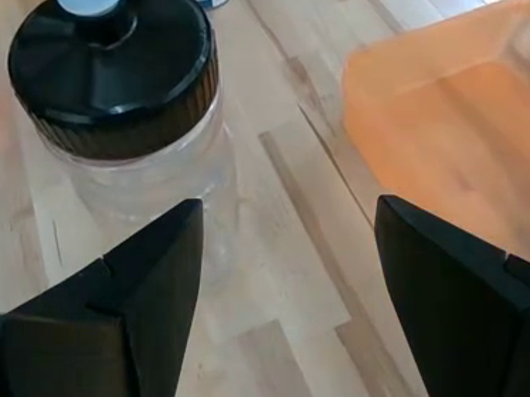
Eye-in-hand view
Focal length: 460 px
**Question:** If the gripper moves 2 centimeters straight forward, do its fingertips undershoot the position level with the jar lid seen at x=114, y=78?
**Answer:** Yes.

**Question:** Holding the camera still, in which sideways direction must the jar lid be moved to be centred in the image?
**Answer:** Right.

